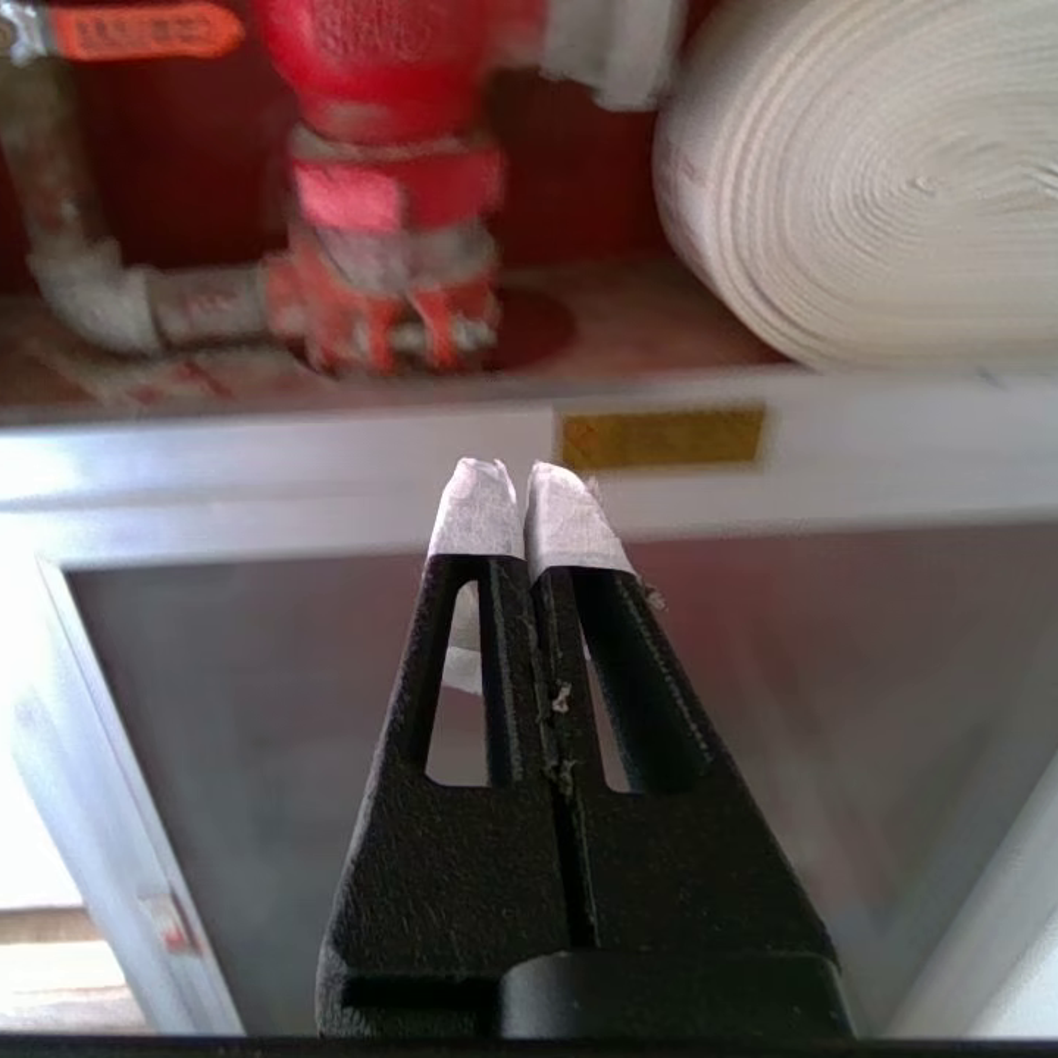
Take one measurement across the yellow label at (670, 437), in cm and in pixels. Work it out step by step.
Real span ≈ 9.4 cm
Edges: (554, 443), (768, 432)
Span in pixels = √((768 - 554)² + (443 - 432)²) = 214 px
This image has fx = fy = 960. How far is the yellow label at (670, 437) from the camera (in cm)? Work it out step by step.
Depth = focal length · real span / span in pixels = 960 · 9.4 / 214 = 42.2 cm
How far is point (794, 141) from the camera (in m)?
0.374
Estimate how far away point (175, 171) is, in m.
0.511
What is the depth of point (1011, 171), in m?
0.385
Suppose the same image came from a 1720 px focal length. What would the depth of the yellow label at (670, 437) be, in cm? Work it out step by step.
Depth = focal length · real span / span in pixels = 1720 · 9.4 / 214 = 75.6 cm
